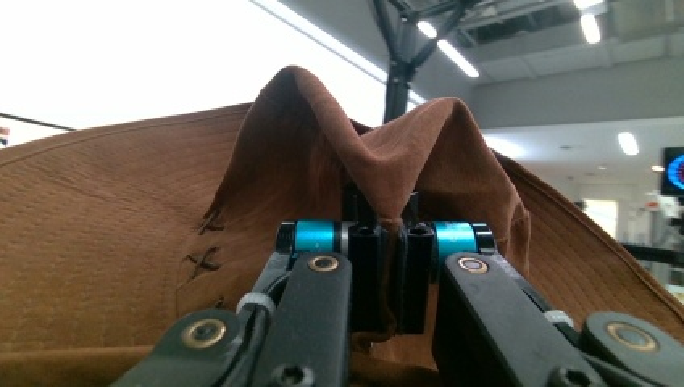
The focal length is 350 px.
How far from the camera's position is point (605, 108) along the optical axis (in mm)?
4830

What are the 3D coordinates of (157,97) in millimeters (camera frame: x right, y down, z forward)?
(-1520, -789, 2862)

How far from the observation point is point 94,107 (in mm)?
2573

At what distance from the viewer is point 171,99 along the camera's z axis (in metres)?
2.941

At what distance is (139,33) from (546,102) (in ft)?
17.666

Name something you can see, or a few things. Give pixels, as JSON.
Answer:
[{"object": "brown fabric", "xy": [387, 173]}]

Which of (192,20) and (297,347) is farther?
(192,20)

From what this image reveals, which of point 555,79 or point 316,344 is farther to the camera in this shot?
point 555,79

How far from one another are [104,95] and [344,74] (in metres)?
2.491

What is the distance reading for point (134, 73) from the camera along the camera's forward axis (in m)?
2.726

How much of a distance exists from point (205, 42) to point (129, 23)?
23.18 inches

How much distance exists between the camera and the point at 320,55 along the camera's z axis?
3907mm

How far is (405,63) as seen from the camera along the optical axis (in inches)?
67.69

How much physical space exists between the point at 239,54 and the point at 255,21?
1.202 ft

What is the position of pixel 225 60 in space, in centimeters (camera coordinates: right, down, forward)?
(-107.7, -122.3, 320.6)

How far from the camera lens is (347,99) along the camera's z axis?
4.282 metres

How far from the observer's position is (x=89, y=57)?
2.515 metres

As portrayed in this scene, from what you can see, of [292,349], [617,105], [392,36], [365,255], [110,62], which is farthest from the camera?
[617,105]
